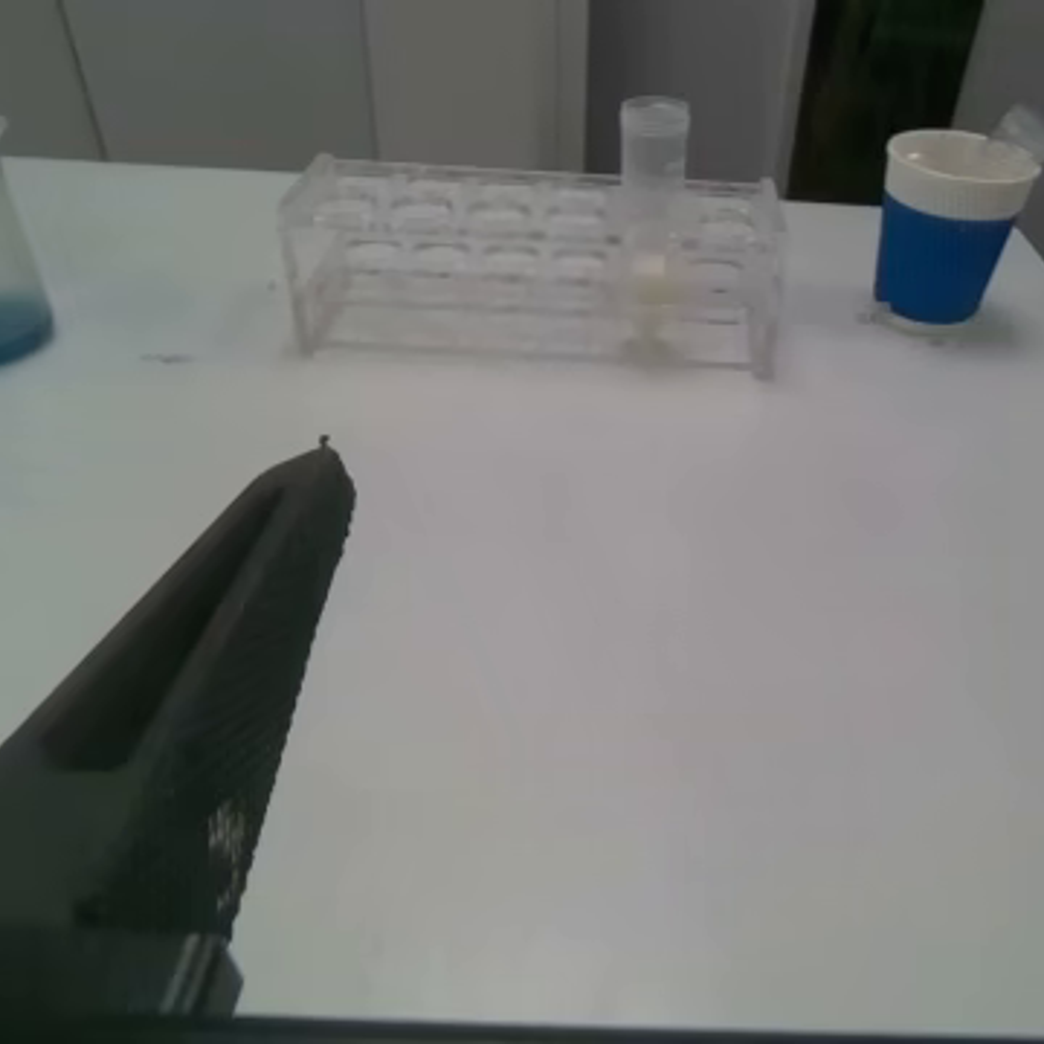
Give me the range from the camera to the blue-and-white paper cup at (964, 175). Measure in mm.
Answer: around 498 mm
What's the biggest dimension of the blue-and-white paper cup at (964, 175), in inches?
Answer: around 3.9 in
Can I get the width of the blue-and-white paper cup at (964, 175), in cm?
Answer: around 6.3 cm
